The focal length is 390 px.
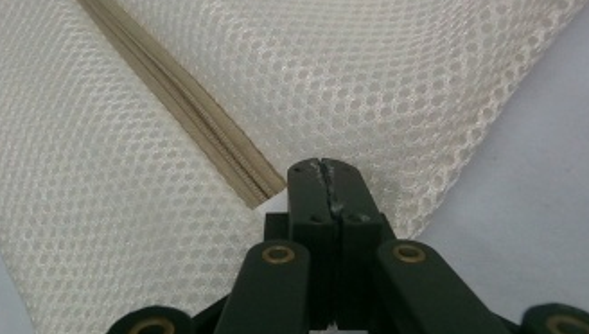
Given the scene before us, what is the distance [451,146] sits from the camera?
0.310 ft

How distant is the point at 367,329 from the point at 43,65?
0.141 m

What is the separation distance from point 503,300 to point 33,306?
11.9 cm

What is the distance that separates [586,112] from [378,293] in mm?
90

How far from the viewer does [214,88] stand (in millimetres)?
117

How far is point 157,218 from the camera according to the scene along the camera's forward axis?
99 millimetres

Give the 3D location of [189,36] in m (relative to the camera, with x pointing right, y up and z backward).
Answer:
(-0.032, 0.040, -0.122)

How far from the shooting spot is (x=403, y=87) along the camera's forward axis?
0.320 ft

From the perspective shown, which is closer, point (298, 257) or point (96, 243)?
point (298, 257)

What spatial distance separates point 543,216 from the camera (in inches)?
4.03

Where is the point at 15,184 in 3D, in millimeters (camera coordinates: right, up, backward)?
(-84, -5, -118)

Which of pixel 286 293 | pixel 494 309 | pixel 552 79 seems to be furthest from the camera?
pixel 552 79

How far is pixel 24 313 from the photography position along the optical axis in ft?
0.402

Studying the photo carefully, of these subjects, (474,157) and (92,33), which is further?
(92,33)

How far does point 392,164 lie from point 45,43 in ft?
0.440

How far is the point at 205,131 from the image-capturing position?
0.113m

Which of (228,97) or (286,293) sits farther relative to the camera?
(228,97)

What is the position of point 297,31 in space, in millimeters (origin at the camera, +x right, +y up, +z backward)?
(1, 39, -115)

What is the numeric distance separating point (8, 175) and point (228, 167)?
73 mm

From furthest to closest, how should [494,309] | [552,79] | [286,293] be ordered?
[552,79] > [494,309] > [286,293]

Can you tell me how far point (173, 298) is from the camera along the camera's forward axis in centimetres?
9.0

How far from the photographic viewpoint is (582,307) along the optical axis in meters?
0.091

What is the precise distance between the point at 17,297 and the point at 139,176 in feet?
0.219
